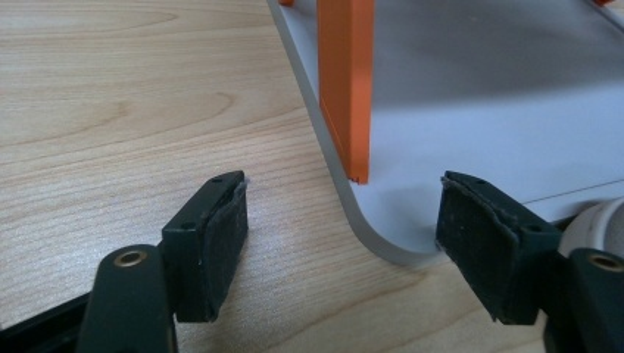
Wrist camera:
The point at <280, 152> is at a depth of 12.8 cm.
From where the picture was taken, the point at <484, 71> is about 17.0 cm away.
Between the point at <342, 108> and the point at <137, 46>, the nearer to the camera turns out to be the point at <342, 108>.
The estimated depth of the point at <523, 19> from the camera is 20.7 cm.
Relative to the camera, the point at <261, 216> sits at a depth of 11.2 cm.
In camera coordinates, the point at <50, 194> has a depth of 10.4 cm.
The distance from the point at <261, 216> to the point at <523, 19> is 21.7 cm.
